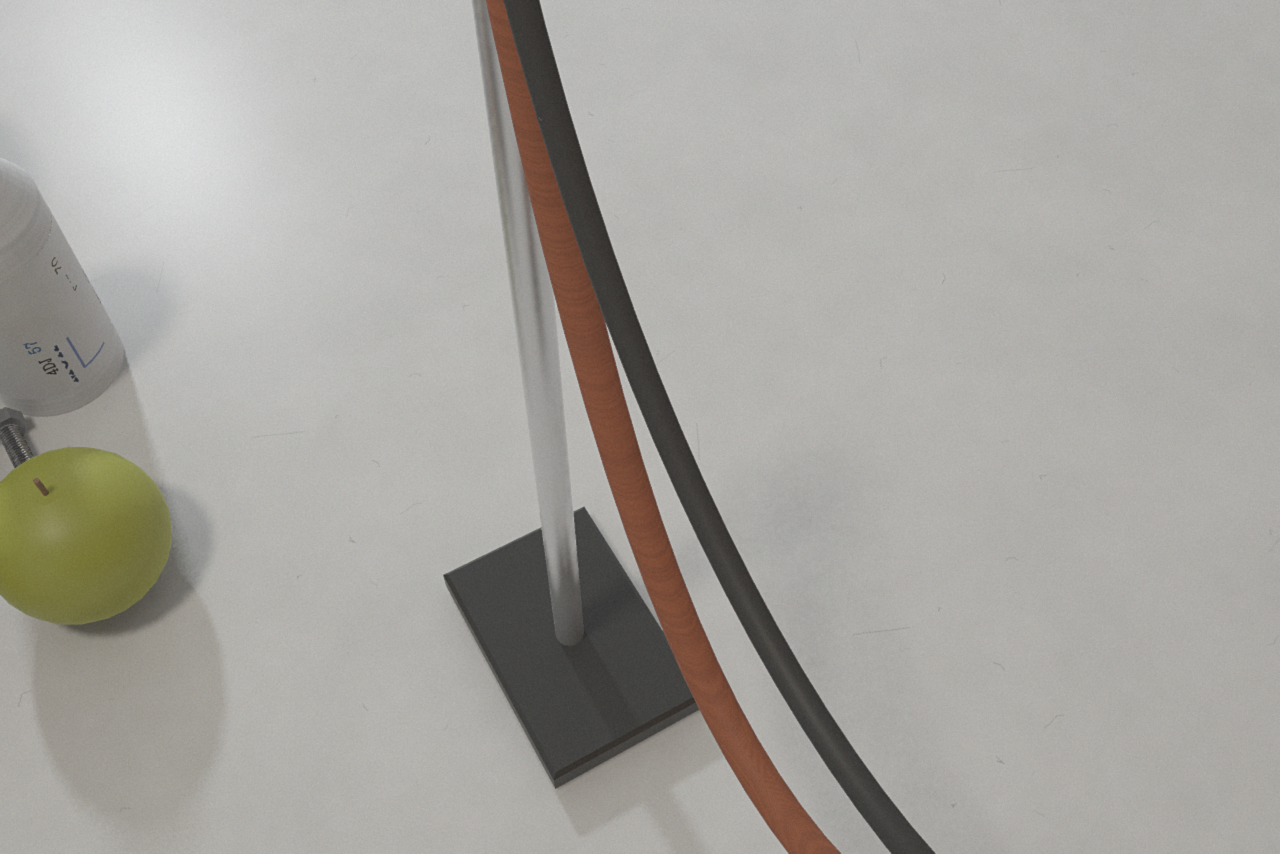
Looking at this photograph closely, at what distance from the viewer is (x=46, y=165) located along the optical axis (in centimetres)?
72.7

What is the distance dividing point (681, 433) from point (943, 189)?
46.3cm

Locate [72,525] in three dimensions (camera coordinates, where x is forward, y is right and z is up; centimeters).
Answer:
(51.9, -23.0, -4.0)

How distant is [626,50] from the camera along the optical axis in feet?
2.560

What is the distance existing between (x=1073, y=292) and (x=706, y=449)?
21.9cm

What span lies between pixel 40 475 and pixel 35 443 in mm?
103

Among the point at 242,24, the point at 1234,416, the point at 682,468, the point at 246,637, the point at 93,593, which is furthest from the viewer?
the point at 242,24

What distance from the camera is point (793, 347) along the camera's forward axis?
0.654 m

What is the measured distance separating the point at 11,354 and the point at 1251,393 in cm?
59.6

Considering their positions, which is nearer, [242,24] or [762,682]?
[762,682]

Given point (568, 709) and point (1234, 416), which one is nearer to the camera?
point (568, 709)

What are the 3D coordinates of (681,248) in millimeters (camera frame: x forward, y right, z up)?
(691, 22, 96)

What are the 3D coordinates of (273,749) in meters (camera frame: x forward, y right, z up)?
(0.537, -0.154, -0.135)

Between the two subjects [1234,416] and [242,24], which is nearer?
[1234,416]

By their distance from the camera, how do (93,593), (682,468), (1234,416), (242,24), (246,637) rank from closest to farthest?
(682,468) < (93,593) < (246,637) < (1234,416) < (242,24)

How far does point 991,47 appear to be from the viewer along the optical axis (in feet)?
2.564

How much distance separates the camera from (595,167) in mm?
725

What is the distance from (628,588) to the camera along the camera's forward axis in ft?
1.842

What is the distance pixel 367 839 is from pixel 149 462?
0.219 meters

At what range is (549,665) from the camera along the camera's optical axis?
54.1 cm

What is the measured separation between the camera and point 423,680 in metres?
0.554

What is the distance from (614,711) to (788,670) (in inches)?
9.71

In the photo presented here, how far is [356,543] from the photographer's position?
1.939 ft
